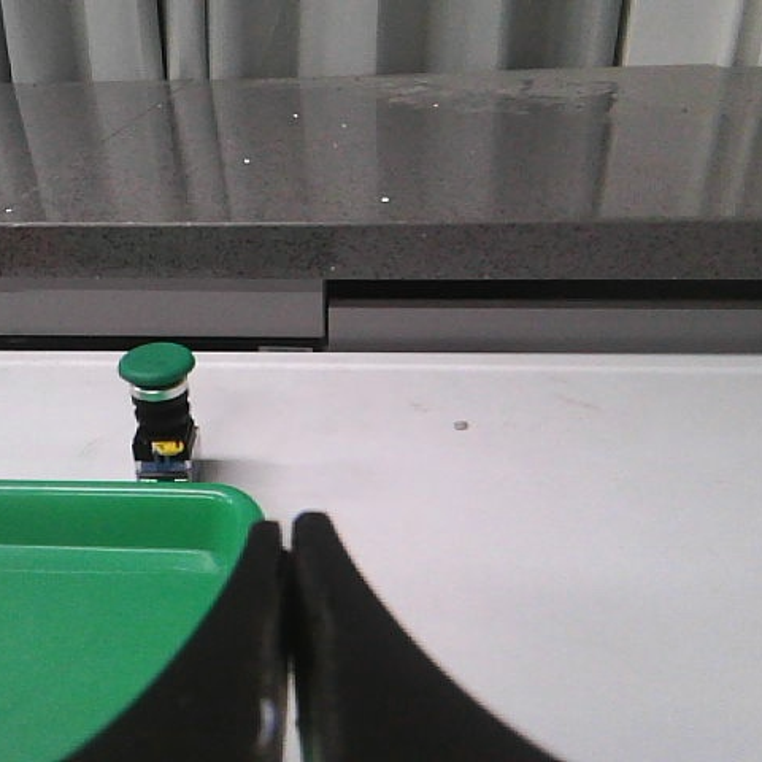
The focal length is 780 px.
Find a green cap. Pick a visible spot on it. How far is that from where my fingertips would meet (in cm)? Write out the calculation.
Where the fingertips would meet: pixel (302, 577), depth ≈ 11.7 cm
Green cap: pixel (154, 365), depth ≈ 38.8 cm
Ahead = object depth - fingertip depth = 38.8 - 11.7 = 27.1 cm
Right of the fingertips ≈ -6.6 cm
Down from the fingertips ≈ -3.0 cm
Total distance = sqrt(ahead^2 + right^2 + down^2) = sqrt(27.1^2 + (-6.6)^2 + (-3.0)^2) = 28.1 cm
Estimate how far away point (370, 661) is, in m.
0.075
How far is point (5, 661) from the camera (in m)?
0.323
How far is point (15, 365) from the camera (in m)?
0.559
